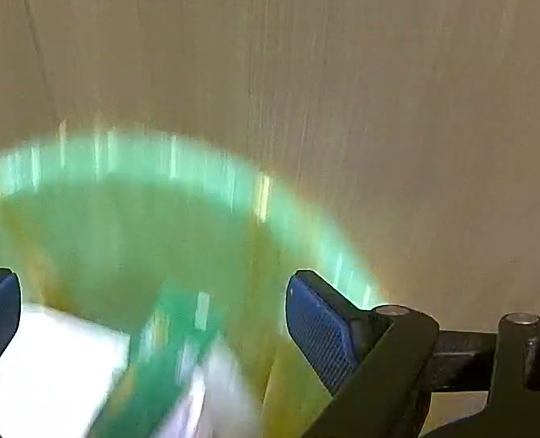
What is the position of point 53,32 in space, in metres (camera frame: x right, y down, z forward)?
(-0.142, -0.123, 0.363)

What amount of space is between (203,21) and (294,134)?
0.08 metres

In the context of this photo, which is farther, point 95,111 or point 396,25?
point 95,111

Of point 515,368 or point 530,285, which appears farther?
point 530,285

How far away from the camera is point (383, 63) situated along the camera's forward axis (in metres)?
0.26

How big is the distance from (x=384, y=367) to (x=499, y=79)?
180 millimetres

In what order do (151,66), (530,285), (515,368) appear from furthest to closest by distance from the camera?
(151,66) > (530,285) > (515,368)

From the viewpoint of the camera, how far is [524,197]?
0.25m

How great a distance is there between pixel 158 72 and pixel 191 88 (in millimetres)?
28

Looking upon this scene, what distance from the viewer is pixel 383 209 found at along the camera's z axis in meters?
0.32

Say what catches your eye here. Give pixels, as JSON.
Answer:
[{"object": "white tray", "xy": [55, 374]}, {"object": "green wrapper", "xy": [167, 358]}, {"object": "green bin", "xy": [63, 206]}]

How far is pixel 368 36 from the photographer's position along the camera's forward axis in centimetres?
25.6

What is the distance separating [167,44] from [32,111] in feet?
0.37

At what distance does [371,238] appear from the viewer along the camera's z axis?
0.34 metres

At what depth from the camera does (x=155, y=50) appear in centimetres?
36.2

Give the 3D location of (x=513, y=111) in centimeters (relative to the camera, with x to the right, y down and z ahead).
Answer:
(10.2, -4.1, 23.0)

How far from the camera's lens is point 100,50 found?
0.39 metres

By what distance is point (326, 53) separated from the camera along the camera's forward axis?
0.28 meters
